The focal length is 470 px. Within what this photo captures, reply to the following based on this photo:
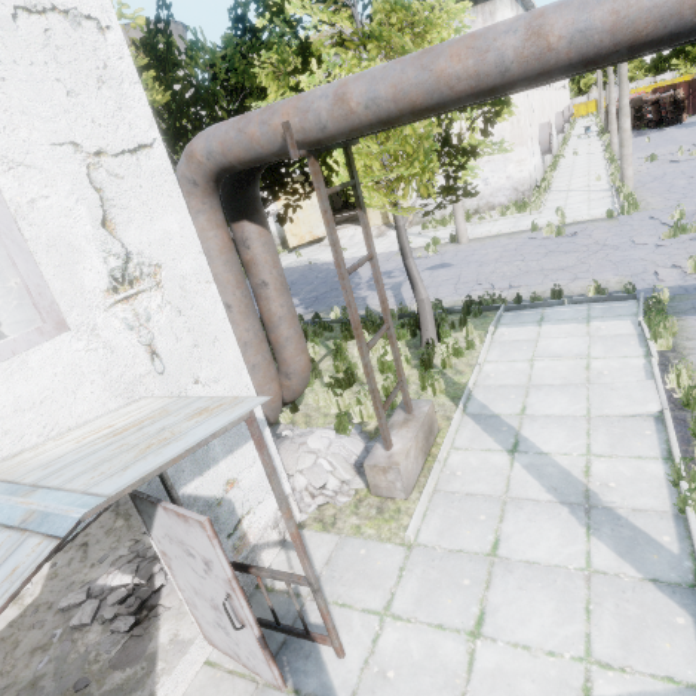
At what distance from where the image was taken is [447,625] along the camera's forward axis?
495cm

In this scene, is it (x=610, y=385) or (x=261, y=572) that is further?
(x=610, y=385)

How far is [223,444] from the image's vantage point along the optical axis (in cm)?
572

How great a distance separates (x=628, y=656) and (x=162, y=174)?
6.52m

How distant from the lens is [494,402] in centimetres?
851

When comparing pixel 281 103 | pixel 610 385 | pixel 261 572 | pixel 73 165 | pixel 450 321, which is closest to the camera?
pixel 73 165

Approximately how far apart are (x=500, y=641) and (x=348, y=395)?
606cm

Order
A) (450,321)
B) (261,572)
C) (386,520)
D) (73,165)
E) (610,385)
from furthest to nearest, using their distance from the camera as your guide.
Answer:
(450,321) > (610,385) > (386,520) > (261,572) > (73,165)

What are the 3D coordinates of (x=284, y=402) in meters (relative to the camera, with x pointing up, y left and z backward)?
(-0.98, 1.14, -8.55)

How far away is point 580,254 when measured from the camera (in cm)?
1497

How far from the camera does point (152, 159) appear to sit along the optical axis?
5.00 meters

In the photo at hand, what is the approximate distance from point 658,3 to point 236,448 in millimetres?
5856

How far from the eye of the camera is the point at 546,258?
15449 millimetres

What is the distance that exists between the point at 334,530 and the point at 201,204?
15.6 feet

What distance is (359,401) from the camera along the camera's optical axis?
30.8 feet

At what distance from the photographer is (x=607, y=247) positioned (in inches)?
590

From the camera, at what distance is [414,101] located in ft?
14.9

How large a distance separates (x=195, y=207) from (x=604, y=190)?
23.0 metres

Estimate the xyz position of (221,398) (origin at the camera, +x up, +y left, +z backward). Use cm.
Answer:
(-44, 111, -419)

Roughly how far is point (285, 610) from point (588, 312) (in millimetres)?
9144

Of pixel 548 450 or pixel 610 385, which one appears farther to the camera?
pixel 610 385

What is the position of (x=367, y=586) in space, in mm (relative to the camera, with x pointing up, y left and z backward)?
(-2823, -231, -5644)

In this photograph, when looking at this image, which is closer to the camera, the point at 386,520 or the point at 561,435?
the point at 386,520
